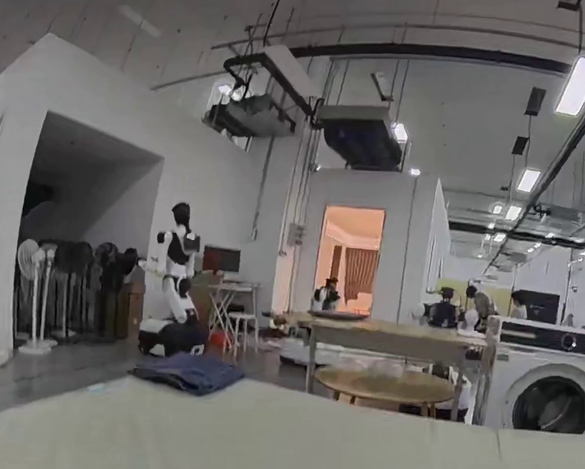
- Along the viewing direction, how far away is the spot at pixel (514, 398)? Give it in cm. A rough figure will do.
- 120 cm
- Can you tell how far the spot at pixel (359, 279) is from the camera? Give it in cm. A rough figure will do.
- 688 cm
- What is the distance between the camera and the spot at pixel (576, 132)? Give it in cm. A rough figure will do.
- 436 cm
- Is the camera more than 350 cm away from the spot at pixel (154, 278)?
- yes
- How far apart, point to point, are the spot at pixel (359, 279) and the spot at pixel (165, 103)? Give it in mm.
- 4481 mm
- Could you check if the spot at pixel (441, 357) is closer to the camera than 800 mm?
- no
